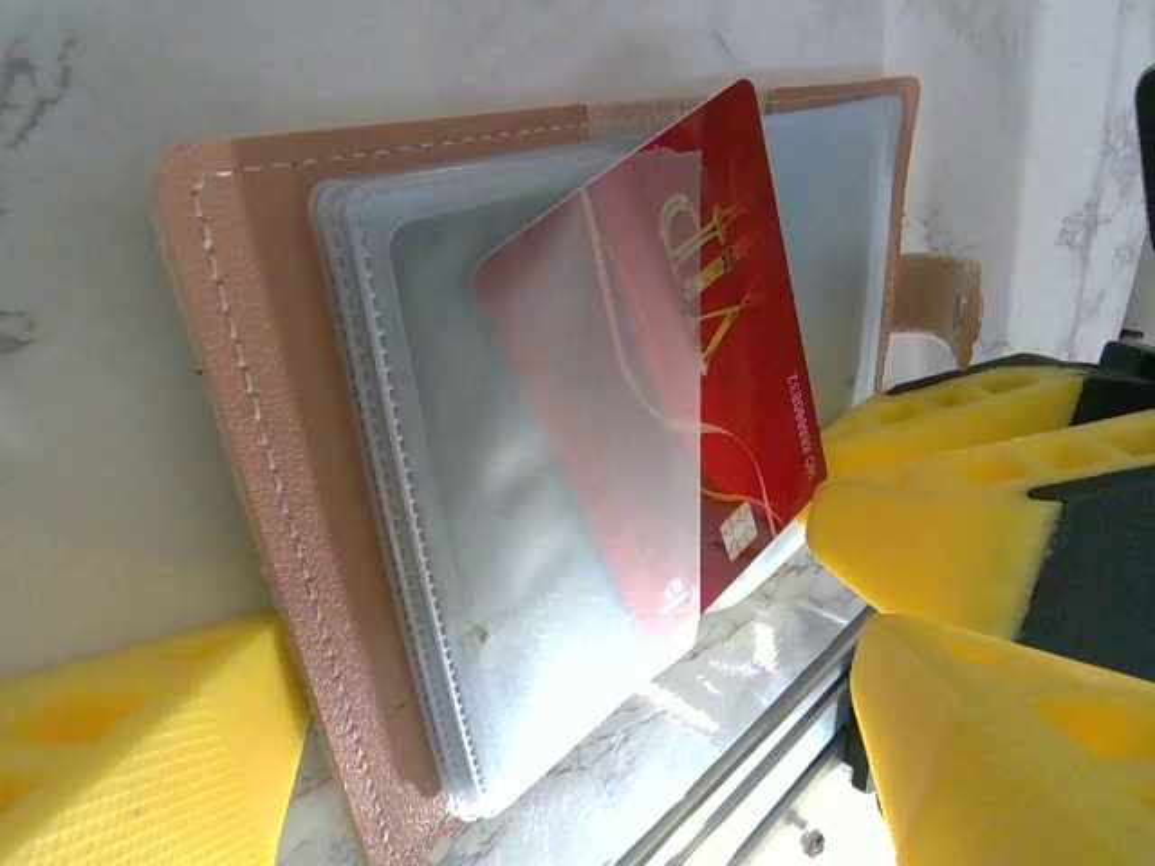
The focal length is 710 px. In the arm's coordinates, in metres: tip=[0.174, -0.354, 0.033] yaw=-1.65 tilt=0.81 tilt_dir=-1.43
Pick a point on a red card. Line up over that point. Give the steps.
Red card: at (740, 325)
Where the gripper would land: (524, 612)
Gap right in the image: about 0.043 m
Gap up in the image: about 0.038 m
Image right, in the arm's axes = (cos(yaw), sin(yaw)) = (cos(-1.65), sin(-1.65)) = (-0.079, -0.997)
Image up, in the arm's axes = (-sin(yaw), cos(yaw)) = (0.997, -0.079)
Move = gap right * image right + gap up * image up = 0.043 * (-0.079, -0.997) + 0.038 * (0.997, -0.079) = (0.034, -0.046) m
Target = tip + move = (0.174, -0.354) + (0.034, -0.046) = (0.208, -0.400) m
Length of the move = sqrt(0.034^2 + (-0.046)^2) = 0.057 m
Lined up to begin with (within 0.02 m)? 0.057 >= 0.02, so no
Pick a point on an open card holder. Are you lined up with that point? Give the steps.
Open card holder: at (237, 453)
Where the gripper would land: (524, 612)
Gap right in the image: about -0.034 m
Gap up in the image: about 0.033 m
Image right, in the arm's axes = (cos(yaw), sin(yaw)) = (cos(-1.65), sin(-1.65)) = (-0.079, -0.997)
Image up, in the arm's axes = (-sin(yaw), cos(yaw)) = (0.997, -0.079)
Move = gap right * image right + gap up * image up = -0.034 * (-0.079, -0.997) + 0.033 * (0.997, -0.079) = (0.036, 0.031) m
Target = tip + move = (0.174, -0.354) + (0.036, 0.031) = (0.210, -0.323) m
Length of the move = sqrt(0.036^2 + 0.031^2) = 0.048 m
Lined up (within 0.02 m)? 0.048 >= 0.02, so no
